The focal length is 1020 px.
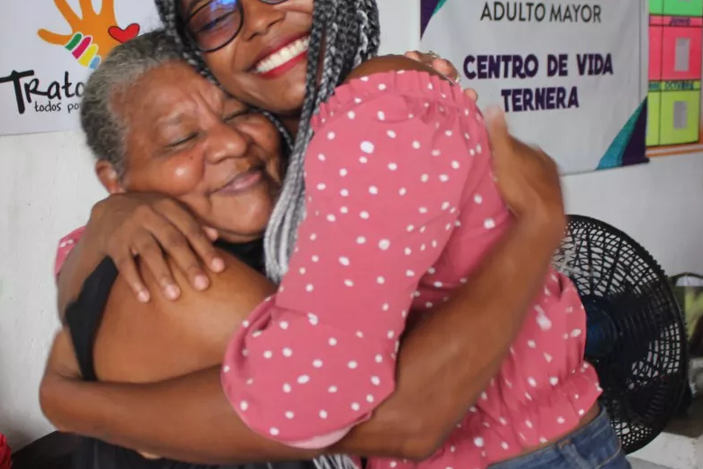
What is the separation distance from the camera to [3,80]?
2483 mm

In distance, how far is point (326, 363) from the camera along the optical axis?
97 centimetres

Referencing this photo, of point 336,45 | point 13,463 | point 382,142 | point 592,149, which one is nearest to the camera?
point 382,142

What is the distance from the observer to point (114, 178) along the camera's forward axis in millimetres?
1508

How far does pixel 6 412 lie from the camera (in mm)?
2619

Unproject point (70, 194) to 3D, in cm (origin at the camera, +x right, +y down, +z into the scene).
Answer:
(-74, -11, 266)

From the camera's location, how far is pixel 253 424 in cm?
103

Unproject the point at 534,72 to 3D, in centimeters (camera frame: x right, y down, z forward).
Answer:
(66, -59, 371)

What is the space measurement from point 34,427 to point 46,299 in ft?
1.11

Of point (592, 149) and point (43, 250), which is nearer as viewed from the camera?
point (43, 250)

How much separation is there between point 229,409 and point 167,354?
0.17 m

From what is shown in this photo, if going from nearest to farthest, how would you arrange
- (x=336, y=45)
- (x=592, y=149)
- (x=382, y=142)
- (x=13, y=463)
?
(x=382, y=142) → (x=336, y=45) → (x=13, y=463) → (x=592, y=149)

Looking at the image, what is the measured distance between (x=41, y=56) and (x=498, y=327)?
70.3 inches

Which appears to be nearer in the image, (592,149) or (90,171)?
(90,171)

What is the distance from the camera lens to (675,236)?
4477 millimetres

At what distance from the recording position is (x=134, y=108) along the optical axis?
141 centimetres

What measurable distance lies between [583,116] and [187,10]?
2.79 m

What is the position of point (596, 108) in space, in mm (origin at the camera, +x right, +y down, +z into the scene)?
(946, -487, 3972)

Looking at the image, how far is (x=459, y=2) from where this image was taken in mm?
3429

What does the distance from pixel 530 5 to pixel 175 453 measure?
9.43ft

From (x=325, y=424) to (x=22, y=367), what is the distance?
1839 mm

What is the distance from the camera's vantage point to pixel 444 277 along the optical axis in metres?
1.21
